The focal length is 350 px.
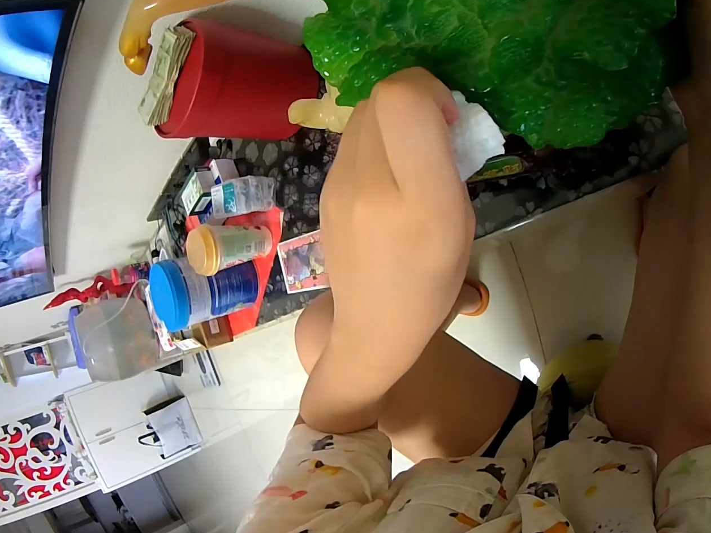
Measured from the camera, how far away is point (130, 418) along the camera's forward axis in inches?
71.22

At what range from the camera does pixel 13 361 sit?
54.49 inches

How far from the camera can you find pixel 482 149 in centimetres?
12.8

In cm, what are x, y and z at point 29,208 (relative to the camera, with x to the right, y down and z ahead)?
(-62.7, -13.8, 44.7)

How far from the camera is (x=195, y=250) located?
19.62 inches

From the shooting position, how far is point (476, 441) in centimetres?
39.2

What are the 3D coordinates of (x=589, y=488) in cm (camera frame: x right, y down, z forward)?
(19.9, 17.2, 19.1)

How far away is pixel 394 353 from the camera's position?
17.5cm

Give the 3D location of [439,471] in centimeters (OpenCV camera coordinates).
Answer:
(8.3, 18.7, 27.6)

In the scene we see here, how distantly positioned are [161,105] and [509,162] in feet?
1.351

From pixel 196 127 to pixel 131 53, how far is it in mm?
270

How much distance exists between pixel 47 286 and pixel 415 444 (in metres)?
1.156

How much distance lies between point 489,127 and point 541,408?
1.440ft

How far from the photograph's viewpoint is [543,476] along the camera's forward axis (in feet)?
0.741

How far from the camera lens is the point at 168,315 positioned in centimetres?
52.1

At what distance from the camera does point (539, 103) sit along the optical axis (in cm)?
13.5

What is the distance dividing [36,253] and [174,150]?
0.458 meters

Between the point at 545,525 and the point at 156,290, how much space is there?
24.89 inches
